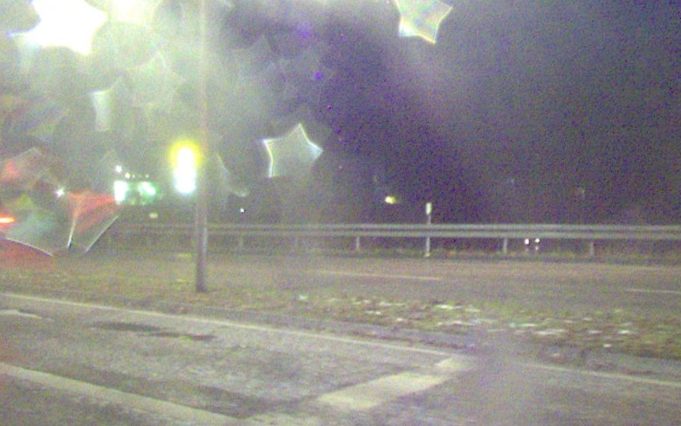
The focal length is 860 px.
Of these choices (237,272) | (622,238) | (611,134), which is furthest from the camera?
(611,134)

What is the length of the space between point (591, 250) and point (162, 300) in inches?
509

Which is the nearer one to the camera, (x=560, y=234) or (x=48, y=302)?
(x=48, y=302)

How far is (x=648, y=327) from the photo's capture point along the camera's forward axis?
25.7 feet

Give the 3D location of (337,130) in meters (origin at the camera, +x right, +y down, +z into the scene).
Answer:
(-0.20, -5.03, 54.06)

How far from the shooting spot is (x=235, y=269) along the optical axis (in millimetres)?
17782

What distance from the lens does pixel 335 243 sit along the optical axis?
86.0ft

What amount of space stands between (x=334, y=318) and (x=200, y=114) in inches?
156

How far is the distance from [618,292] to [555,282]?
5.16 ft

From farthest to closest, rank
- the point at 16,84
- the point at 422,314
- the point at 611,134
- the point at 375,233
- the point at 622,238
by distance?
the point at 611,134 > the point at 16,84 > the point at 375,233 > the point at 622,238 > the point at 422,314

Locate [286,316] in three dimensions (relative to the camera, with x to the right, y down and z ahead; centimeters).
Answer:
(-60, 111, 962)

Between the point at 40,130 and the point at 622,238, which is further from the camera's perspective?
the point at 40,130

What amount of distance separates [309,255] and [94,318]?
41.0 ft

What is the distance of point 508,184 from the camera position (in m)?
25.6

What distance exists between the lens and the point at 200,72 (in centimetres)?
1180

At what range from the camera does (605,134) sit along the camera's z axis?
242 ft

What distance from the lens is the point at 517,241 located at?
23.3 m

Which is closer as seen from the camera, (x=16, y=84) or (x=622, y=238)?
(x=622, y=238)

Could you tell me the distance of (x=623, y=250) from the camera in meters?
19.6

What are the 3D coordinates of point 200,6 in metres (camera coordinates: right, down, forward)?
(-1.94, -2.77, 11.82)

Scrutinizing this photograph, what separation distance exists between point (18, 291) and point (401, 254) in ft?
33.7

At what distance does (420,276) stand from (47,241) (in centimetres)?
1933

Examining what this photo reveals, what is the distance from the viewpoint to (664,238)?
61.6ft
